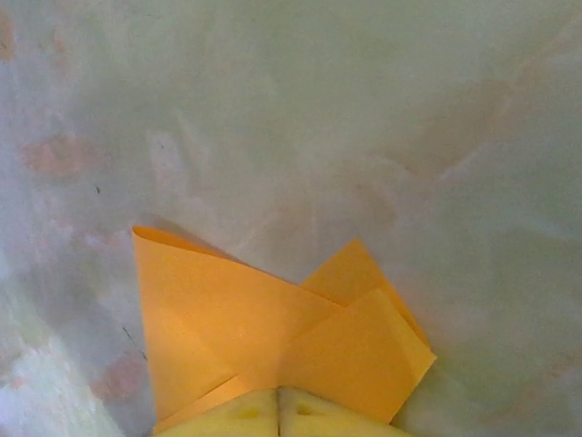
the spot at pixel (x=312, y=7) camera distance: 66 millimeters
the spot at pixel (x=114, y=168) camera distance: 121 millimeters
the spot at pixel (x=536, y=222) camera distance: 52 millimeters
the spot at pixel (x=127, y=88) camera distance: 106 millimeters
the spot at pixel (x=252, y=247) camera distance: 89 millimeters
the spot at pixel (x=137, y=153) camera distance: 110 millimeters
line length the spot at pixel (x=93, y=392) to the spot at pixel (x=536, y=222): 194 millimeters
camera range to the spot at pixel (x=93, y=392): 189 millimeters
